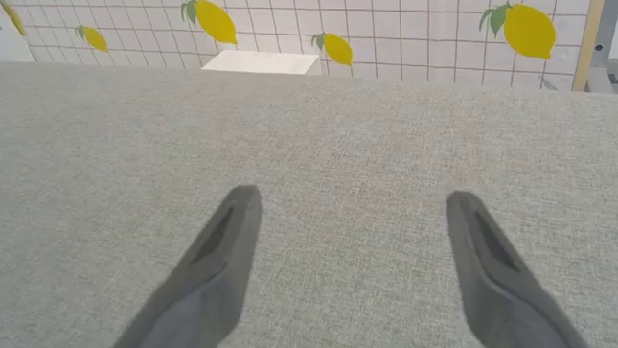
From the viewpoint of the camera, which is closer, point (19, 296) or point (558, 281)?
point (558, 281)

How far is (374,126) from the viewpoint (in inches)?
11.26

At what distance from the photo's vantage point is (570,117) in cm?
27.1

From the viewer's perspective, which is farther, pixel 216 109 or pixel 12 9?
pixel 12 9

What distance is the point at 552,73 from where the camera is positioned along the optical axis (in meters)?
0.748

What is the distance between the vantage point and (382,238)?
210 mm

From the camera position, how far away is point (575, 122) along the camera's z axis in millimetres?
266

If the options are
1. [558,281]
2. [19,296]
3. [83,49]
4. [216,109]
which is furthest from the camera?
[83,49]

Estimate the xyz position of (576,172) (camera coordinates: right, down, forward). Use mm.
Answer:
(134, -1, 227)

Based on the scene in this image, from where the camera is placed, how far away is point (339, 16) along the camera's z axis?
833mm

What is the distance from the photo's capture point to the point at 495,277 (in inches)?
3.19

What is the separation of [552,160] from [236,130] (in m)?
0.184

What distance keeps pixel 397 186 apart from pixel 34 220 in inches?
7.45

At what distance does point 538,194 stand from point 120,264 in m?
0.196

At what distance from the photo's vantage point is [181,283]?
0.084 m

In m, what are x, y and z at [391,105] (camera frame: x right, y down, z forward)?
(0.056, -0.045, 0.306)

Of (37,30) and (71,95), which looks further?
(37,30)

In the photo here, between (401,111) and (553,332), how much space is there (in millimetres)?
237

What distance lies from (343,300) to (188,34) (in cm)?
90.5

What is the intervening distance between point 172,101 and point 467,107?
0.693 ft

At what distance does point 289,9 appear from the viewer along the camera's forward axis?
0.861 metres

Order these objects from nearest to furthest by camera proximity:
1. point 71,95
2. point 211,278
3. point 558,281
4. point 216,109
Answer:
point 211,278 < point 558,281 < point 216,109 < point 71,95

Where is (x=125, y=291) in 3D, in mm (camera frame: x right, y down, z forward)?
(-76, 50, 207)
